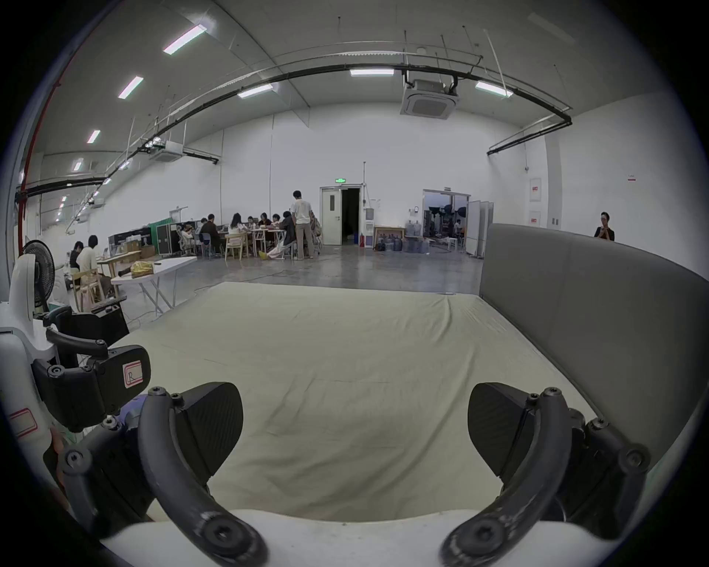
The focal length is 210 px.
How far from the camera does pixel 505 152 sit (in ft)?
16.66

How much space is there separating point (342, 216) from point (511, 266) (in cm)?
643.6

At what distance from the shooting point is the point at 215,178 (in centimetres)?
649.5

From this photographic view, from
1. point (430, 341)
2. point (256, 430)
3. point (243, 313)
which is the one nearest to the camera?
point (256, 430)

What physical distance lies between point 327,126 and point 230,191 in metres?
4.29

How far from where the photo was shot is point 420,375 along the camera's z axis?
608 mm

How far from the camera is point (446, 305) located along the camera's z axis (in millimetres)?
1142

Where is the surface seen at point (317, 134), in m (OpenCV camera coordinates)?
(-1.234, -4.951, 5.784)

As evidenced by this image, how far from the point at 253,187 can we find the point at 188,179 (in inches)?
150.29

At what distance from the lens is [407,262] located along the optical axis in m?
4.83

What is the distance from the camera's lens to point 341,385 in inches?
22.62

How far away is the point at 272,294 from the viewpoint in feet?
4.22

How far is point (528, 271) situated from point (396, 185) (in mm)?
6159

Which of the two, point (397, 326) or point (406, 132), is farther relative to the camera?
point (406, 132)

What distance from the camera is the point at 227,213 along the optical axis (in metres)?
6.91

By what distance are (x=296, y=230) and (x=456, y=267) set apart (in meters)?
3.82

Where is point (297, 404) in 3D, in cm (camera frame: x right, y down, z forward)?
(-15.4, 32.6, 49.6)

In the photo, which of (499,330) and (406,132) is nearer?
(499,330)

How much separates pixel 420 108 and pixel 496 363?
14.150 ft

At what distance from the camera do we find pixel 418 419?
448mm

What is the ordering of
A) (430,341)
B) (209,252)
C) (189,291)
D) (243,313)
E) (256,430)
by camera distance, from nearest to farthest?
1. (256,430)
2. (430,341)
3. (243,313)
4. (189,291)
5. (209,252)

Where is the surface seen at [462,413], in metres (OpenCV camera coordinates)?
(0.289, 0.348, 0.446)
